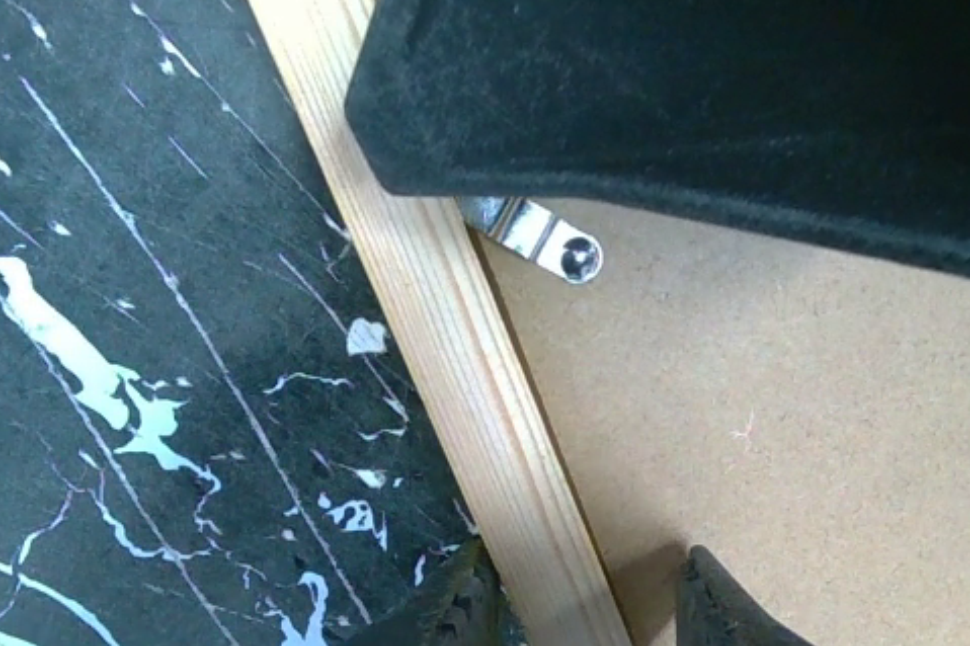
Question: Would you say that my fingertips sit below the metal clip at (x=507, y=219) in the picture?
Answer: yes

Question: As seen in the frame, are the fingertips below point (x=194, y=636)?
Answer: no

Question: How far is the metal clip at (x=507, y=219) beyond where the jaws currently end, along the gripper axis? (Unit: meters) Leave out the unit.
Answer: 0.028

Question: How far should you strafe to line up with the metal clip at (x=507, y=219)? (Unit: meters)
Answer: left: 0.011

